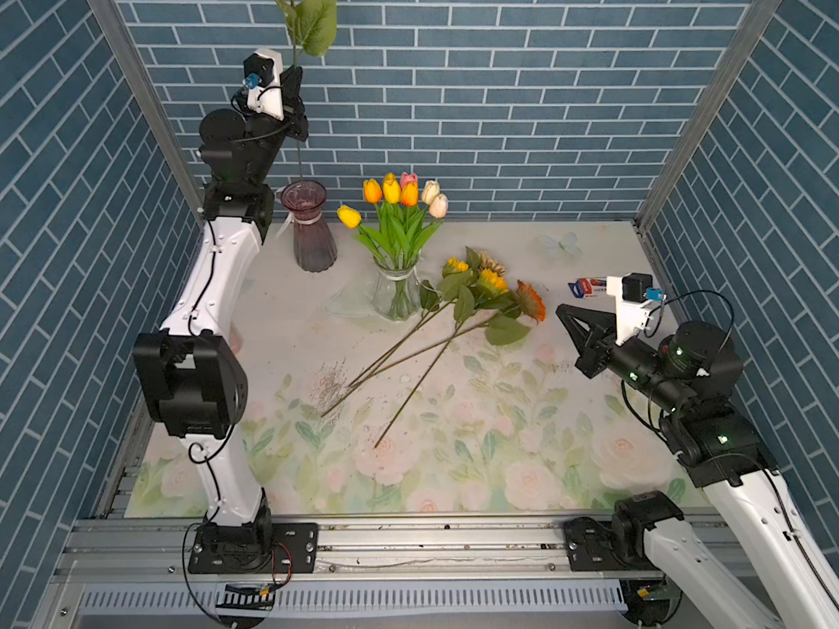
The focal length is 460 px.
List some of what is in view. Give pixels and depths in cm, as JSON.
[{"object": "orange yellow tulip", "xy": [392, 187], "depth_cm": 85.9}, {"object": "white tulip", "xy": [430, 191], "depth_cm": 86.7}, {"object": "red orange tulip", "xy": [408, 192], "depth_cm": 84.4}, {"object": "clear glass vase", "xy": [397, 297], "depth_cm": 101.6}, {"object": "beige daisy flower", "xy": [486, 261], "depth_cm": 106.7}, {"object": "purple glass vase", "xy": [315, 253], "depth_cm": 108.4}]
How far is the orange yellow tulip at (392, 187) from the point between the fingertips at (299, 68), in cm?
25.9
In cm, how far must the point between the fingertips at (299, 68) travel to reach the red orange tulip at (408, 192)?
27.5
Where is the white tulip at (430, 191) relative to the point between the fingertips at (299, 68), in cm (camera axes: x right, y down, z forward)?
21.1, 16.8, 15.2
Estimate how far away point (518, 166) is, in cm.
113.3
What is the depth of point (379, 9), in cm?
85.4
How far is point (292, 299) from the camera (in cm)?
109.0
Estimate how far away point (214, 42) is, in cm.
89.8
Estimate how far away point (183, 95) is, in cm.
99.1
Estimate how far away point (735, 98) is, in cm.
94.4
